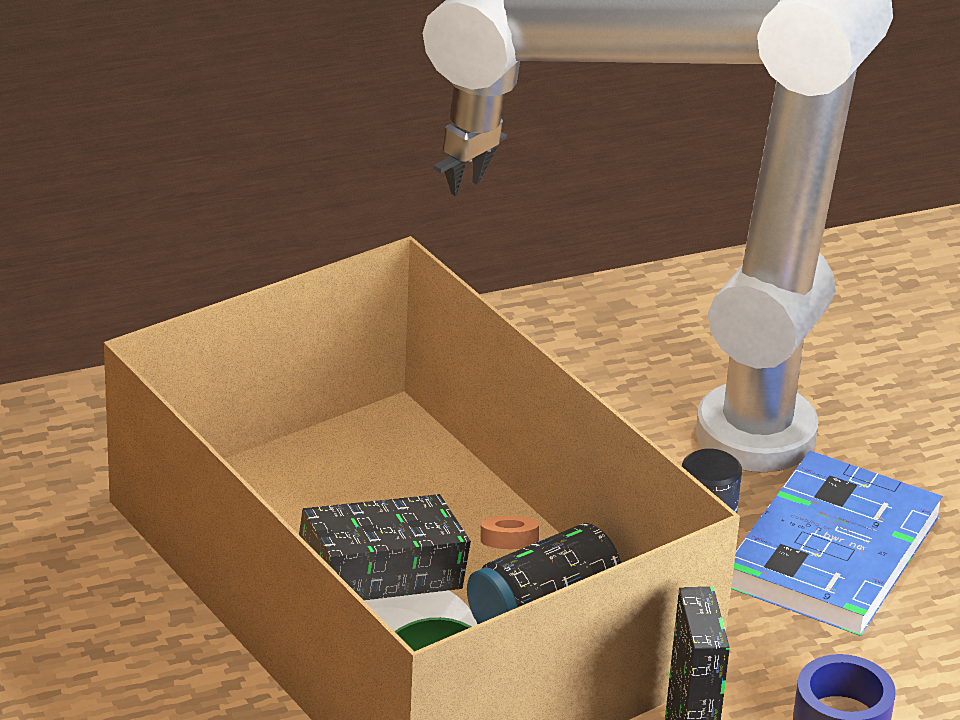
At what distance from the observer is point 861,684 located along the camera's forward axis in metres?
3.121

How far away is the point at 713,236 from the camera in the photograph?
5306 mm

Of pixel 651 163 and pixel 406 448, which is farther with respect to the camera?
pixel 651 163

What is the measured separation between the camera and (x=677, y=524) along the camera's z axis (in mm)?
3122

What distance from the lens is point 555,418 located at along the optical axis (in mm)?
3264

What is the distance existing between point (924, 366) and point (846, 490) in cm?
31.6

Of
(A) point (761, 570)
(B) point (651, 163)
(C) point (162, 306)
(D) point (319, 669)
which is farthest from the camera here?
(B) point (651, 163)

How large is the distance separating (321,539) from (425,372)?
0.382 meters

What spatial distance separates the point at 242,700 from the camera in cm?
309.5

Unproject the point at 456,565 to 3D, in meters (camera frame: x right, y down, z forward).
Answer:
(-0.025, 0.221, 3.207)

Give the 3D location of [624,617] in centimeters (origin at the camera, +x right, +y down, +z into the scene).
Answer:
(14.5, 25.9, 300.0)

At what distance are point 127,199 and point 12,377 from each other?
0.562 metres

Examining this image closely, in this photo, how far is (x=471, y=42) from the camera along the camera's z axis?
3.335m

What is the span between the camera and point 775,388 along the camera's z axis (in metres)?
3.408

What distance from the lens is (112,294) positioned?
5079mm

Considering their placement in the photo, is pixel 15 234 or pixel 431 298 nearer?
pixel 431 298

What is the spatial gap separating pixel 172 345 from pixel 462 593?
42.0cm
